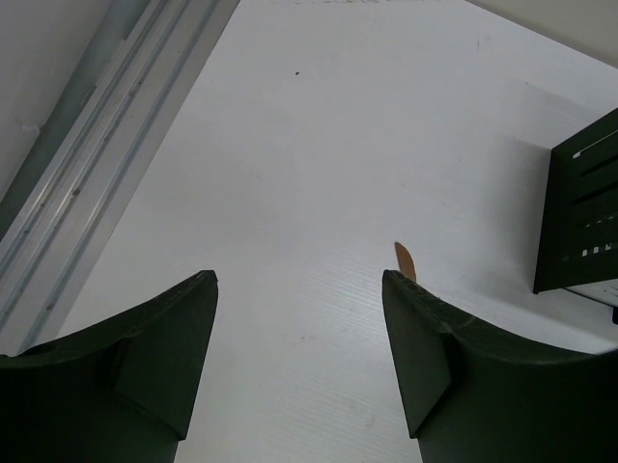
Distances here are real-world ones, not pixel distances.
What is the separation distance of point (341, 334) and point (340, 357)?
0.021 metres

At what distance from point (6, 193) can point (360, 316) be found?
1.277 feet

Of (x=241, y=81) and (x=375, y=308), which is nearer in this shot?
(x=375, y=308)

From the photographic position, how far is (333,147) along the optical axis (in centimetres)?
40.7

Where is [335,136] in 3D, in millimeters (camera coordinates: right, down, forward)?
(26, -109, 411)

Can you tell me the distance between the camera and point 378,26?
46.3 centimetres

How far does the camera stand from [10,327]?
0.324 meters

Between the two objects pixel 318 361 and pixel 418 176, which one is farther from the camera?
pixel 418 176

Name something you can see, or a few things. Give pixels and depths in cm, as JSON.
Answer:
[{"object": "metal rail", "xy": [76, 175], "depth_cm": 37.5}]

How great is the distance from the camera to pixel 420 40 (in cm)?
46.8

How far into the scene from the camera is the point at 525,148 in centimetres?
45.2

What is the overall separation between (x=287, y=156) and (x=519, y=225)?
0.882 ft

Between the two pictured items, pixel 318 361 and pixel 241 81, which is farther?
pixel 241 81

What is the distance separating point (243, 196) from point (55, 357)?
0.316 m

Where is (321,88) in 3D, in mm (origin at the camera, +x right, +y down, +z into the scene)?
(10, -168, 425)

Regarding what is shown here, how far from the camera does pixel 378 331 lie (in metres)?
0.361

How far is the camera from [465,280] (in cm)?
39.2

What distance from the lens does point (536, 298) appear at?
0.400 metres
